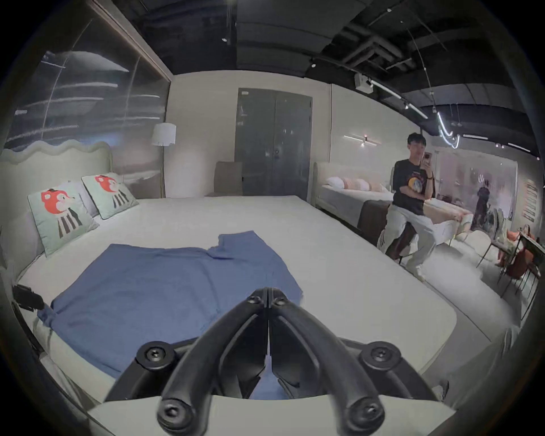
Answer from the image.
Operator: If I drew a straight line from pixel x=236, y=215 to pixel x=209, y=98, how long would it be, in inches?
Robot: 109.0 in
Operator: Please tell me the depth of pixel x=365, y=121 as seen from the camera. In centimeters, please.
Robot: 286.1 cm
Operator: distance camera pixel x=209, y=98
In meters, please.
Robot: 2.277 m
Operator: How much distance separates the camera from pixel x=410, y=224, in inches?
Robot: 43.5 in
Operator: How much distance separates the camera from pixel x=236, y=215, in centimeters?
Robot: 85.9 cm
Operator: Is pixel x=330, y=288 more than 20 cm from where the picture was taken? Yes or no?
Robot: Yes
